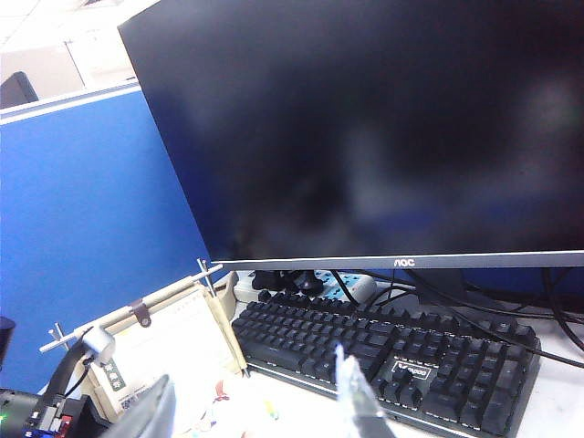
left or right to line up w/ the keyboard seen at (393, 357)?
Right.

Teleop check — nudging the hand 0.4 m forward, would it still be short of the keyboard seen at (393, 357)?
No.

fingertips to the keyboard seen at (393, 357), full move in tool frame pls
Right by 0.114 m / down by 0.304 m / forward by 0.264 m.

